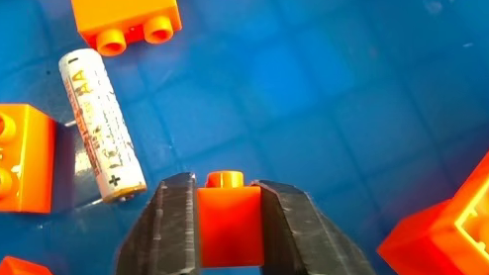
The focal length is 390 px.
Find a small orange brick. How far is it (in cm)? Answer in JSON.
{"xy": [229, 227], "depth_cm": 9.5}
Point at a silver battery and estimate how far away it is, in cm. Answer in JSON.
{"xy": [103, 124], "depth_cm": 11.4}
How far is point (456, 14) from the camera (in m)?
0.12
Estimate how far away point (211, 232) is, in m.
0.10
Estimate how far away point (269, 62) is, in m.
0.13
